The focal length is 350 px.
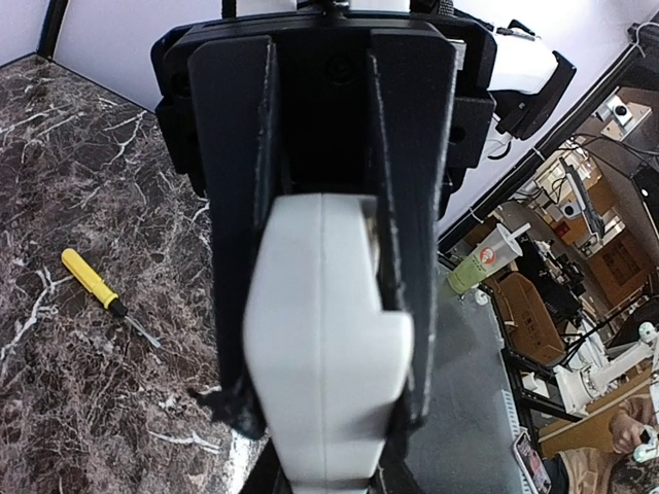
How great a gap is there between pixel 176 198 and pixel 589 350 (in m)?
4.07

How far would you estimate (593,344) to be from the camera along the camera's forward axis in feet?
9.47

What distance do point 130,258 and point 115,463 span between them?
22.8 cm

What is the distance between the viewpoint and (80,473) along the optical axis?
204 millimetres

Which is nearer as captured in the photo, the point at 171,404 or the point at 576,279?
the point at 171,404

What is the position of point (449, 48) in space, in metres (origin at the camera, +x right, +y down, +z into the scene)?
(0.027, -0.042, 0.063)

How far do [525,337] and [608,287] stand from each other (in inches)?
133.90

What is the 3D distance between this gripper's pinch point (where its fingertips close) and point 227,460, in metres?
0.27

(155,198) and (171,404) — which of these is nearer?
(171,404)

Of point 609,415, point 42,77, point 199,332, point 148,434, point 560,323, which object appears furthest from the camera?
point 560,323

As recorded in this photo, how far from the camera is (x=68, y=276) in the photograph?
1.010 ft

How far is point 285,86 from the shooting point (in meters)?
0.07

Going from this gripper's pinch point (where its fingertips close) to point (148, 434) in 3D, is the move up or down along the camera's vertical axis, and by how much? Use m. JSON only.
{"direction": "down", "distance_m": 0.116}

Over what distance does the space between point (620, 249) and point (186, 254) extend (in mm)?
5575

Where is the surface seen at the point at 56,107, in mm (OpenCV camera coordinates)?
(-427, -227, 428)

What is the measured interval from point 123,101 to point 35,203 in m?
0.30

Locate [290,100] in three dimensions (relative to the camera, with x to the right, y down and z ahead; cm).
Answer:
(-0.7, -3.4, 7.6)

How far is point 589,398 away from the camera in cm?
72.2

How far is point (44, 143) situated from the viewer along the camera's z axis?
1.240 ft

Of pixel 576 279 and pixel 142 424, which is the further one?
pixel 576 279

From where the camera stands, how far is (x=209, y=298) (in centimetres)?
40.6

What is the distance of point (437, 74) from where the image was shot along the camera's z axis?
0.06 meters

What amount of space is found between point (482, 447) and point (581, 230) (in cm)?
530.2

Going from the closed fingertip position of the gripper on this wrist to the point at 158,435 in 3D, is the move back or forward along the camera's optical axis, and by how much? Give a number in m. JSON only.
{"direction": "forward", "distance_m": 0.177}

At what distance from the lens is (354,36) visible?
0.224 feet

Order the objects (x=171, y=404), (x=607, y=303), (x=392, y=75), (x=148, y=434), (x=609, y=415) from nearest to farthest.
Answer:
(x=392, y=75) → (x=148, y=434) → (x=171, y=404) → (x=609, y=415) → (x=607, y=303)

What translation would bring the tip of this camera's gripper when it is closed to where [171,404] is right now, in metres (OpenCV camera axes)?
(-0.146, 0.097, 0.205)
